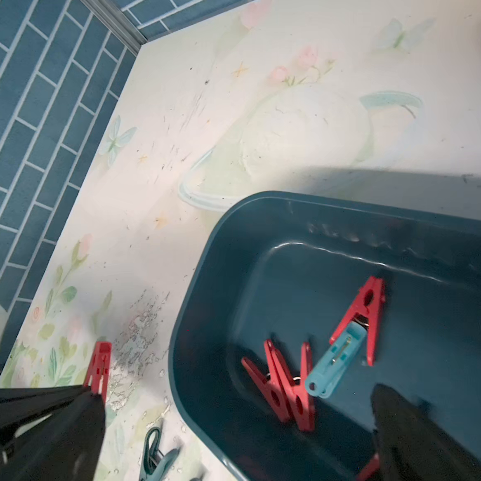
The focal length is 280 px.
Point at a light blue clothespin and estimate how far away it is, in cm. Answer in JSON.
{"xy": [326, 375], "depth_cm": 19.2}
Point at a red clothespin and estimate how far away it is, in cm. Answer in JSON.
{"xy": [362, 313], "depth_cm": 19.9}
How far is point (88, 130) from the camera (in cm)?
60.7
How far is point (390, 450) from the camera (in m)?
0.08
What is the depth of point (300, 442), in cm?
20.2
